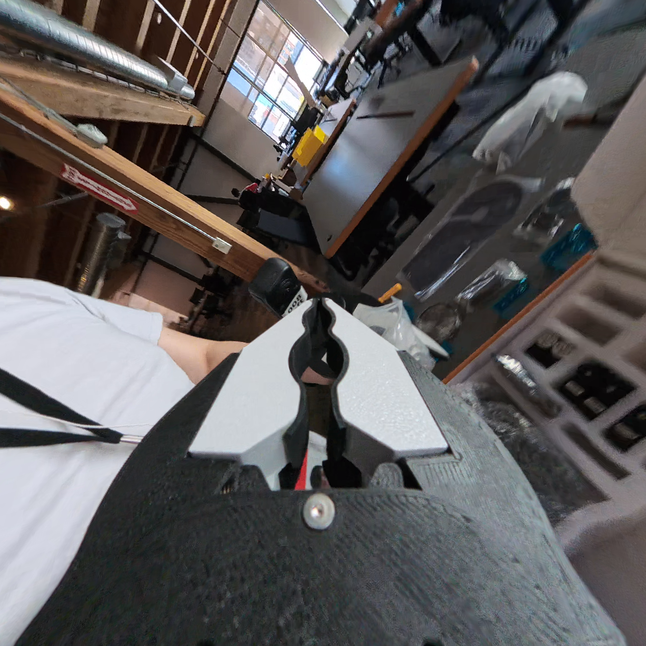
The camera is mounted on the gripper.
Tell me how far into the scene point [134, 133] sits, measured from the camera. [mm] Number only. 4832
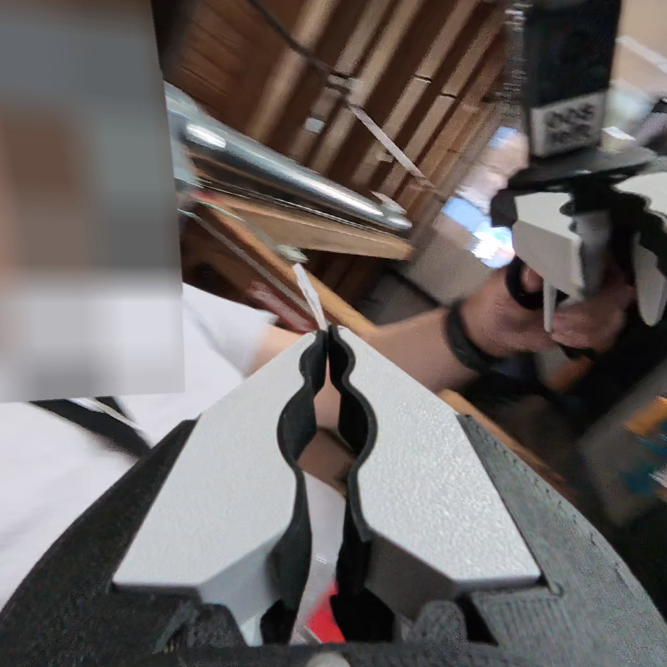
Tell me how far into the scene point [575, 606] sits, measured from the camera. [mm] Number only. 58
